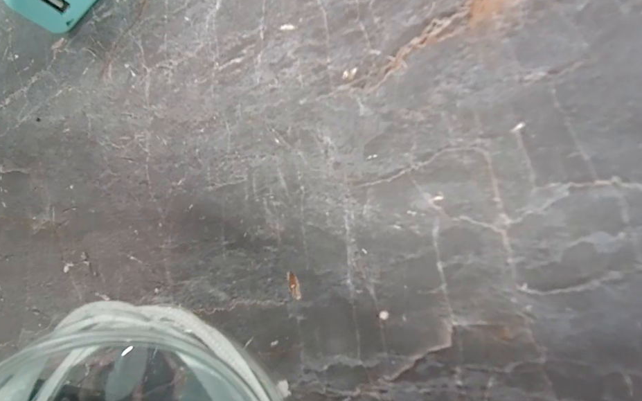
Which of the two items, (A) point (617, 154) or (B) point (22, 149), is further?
(B) point (22, 149)

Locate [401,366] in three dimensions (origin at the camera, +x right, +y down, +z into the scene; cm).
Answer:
(1.8, 3.6, 10.8)

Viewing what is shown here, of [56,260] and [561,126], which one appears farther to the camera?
[56,260]

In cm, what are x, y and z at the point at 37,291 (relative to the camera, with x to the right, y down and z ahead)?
(-10.2, 3.0, 15.6)

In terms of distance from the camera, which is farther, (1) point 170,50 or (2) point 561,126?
(1) point 170,50

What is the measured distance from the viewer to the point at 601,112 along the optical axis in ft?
0.341

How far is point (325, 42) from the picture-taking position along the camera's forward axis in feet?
0.429

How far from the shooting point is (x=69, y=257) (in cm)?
15.3

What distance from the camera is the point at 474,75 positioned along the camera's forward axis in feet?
0.376

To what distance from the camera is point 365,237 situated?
11.7cm

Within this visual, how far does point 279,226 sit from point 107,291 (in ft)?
0.210

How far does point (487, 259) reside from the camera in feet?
0.347

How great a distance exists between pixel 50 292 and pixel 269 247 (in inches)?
3.42

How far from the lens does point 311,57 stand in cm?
13.1

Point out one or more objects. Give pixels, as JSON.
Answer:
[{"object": "clear pouch", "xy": [88, 389]}]

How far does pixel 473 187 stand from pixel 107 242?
112mm

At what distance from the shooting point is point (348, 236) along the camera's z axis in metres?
0.118

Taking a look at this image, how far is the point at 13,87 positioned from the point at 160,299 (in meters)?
0.111
